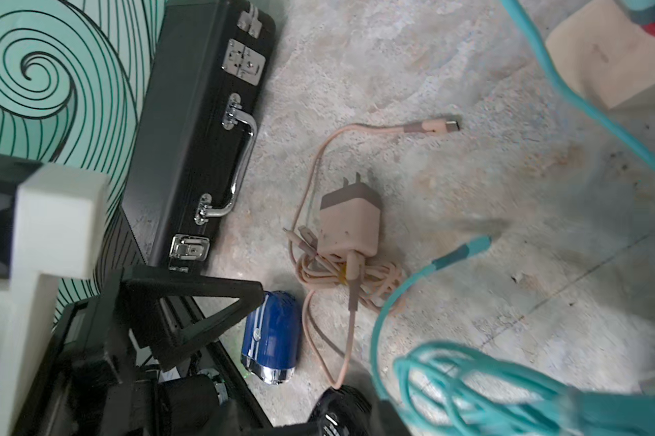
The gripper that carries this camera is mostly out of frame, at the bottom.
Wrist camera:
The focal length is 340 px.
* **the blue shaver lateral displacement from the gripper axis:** 0.027 m left.
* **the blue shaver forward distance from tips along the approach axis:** 0.156 m.
